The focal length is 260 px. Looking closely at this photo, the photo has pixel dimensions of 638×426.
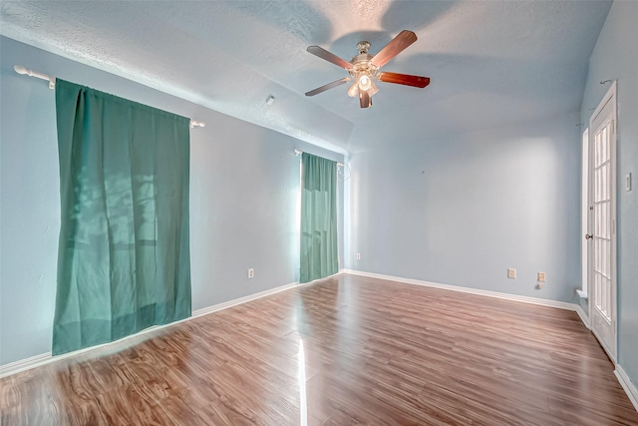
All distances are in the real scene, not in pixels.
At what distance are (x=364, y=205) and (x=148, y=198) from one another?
3.48 meters

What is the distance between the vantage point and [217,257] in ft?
10.2

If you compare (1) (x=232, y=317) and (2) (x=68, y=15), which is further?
(1) (x=232, y=317)

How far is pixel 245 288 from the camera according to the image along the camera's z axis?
3.39 meters

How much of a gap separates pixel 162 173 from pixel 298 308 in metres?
2.12

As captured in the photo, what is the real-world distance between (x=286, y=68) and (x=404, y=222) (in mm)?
3001

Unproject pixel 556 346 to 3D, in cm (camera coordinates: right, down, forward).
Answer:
(203, 114, 219)

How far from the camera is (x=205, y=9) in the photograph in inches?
74.8

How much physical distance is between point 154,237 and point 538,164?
462 cm

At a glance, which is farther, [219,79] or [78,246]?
[219,79]

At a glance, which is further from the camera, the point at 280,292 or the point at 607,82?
the point at 280,292

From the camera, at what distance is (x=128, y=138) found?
7.66 ft

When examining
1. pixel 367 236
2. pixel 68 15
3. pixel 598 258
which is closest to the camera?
pixel 68 15

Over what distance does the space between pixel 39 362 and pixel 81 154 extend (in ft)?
5.35

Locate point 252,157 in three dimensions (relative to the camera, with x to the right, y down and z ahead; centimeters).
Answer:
(-91, -76, 350)

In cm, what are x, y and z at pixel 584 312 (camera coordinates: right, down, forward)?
(287, 108, 277)

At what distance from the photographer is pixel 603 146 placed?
2.20 m

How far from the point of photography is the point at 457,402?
1.53 metres

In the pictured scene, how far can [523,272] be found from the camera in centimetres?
338

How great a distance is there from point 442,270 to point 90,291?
4.25m

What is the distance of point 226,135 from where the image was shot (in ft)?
10.6

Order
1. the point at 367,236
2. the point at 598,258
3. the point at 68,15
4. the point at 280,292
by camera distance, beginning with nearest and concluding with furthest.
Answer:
the point at 68,15
the point at 598,258
the point at 280,292
the point at 367,236

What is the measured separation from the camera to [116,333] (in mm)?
2227
